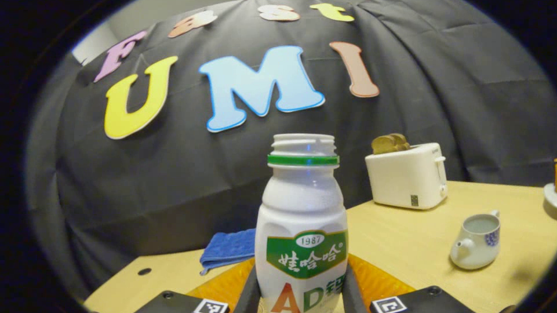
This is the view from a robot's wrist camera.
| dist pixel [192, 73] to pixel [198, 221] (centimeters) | 49.2 |
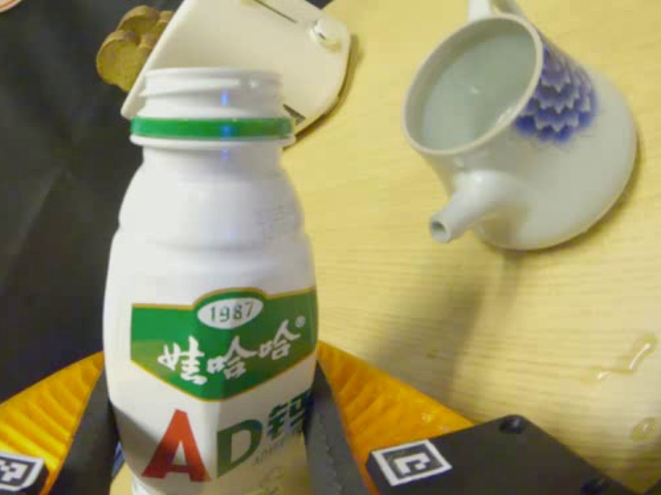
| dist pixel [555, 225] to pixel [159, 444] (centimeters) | 11.2 |
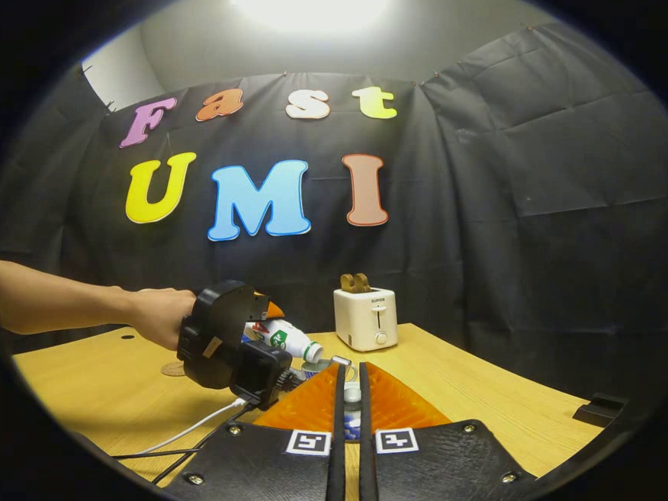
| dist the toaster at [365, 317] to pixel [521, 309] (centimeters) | 42.8 |
